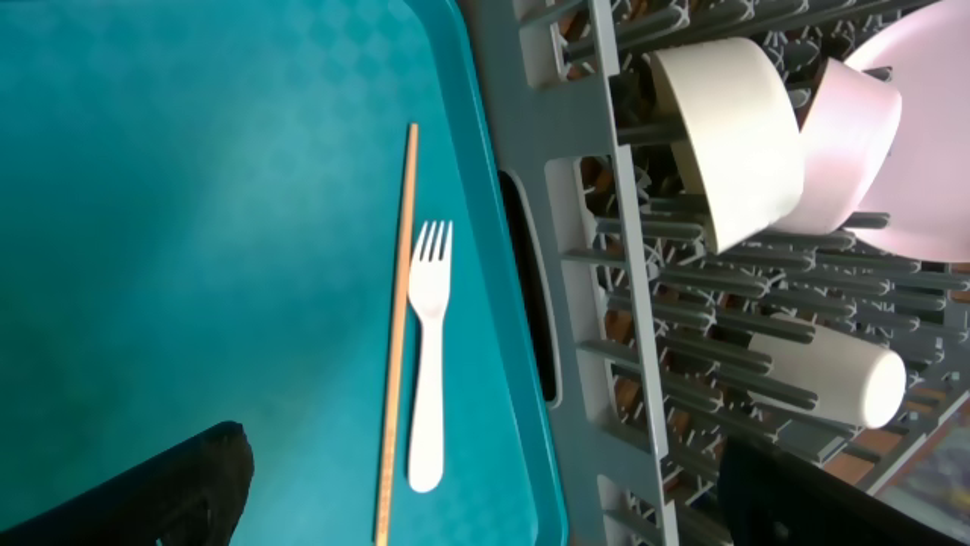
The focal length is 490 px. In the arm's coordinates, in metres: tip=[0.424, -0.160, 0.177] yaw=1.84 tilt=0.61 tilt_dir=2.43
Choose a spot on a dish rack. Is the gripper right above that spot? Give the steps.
Dish rack: at (631, 478)
Where the gripper would land: (305, 299)
Error right in the picture ≈ 0.157 m
Error up in the picture ≈ -0.103 m
Picture right, in the arm's axes = (cos(yaw), sin(yaw)) = (cos(1.84), sin(1.84)) = (-0.266, 0.964)
Picture up, in the arm's axes = (-sin(yaw), cos(yaw)) = (-0.964, -0.266)
Move = error right × picture right + error up × picture up = 0.157 × (-0.266, 0.964) + (-0.103) × (-0.964, -0.266) = (0.058, 0.179) m
New position = tip + move = (0.424, -0.160) + (0.058, 0.179) = (0.482, 0.019) m
Length of the move = √(0.058² + 0.179²) = 0.188 m
Lined up (within 0.02 m)? 0.188 ≥ 0.02, so no
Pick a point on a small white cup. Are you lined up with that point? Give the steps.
Small white cup: at (840, 366)
Where the gripper would land: (305, 299)
Error right in the picture ≈ 0.341 m
Error up in the picture ≈ -0.060 m
Picture right, in the arm's axes = (cos(yaw), sin(yaw)) = (cos(1.84), sin(1.84)) = (-0.266, 0.964)
Picture up, in the arm's axes = (-sin(yaw), cos(yaw)) = (-0.964, -0.266)
Move = error right × picture right + error up × picture up = 0.341 × (-0.266, 0.964) + (-0.060) × (-0.964, -0.266) = (-0.033, 0.345) m
New position = tip + move = (0.424, -0.160) + (-0.033, 0.345) = (0.391, 0.185) m
Length of the move = √((-0.033)² + 0.345²) = 0.347 m
Lined up (within 0.02 m)? 0.347 ≥ 0.02, so no
